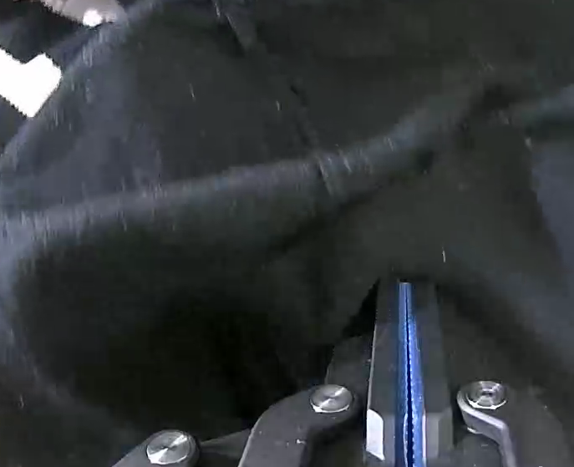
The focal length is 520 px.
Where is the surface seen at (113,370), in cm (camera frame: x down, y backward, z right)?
(3.5, -12.4, -4.5)

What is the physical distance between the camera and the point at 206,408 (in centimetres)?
12.9

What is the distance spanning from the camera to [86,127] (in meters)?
0.128

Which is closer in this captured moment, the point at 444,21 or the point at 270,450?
the point at 270,450

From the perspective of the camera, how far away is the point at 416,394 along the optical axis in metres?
0.083

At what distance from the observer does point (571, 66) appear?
0.142 meters

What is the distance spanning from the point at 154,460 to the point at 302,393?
28 millimetres

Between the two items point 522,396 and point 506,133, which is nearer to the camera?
point 522,396

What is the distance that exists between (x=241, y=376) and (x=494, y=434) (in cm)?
7.5

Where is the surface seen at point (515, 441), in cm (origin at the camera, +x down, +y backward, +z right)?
(3.2, -6.7, 3.2)

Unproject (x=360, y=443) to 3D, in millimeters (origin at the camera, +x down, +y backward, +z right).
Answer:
(34, -78, 10)

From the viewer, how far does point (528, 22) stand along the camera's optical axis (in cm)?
14.5

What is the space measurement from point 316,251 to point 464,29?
0.272ft

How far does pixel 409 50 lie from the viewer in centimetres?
14.4

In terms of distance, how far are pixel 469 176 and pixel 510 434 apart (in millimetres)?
87

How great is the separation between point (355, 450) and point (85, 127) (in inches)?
3.98

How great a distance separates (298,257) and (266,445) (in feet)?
0.204

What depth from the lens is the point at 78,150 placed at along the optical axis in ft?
0.417

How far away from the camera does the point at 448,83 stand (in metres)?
0.141

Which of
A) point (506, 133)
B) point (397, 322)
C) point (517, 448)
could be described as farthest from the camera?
point (506, 133)

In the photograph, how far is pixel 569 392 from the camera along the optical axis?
12.4 centimetres

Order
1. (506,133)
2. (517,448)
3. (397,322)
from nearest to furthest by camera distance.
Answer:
(517,448) < (397,322) < (506,133)

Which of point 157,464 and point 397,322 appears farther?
point 397,322
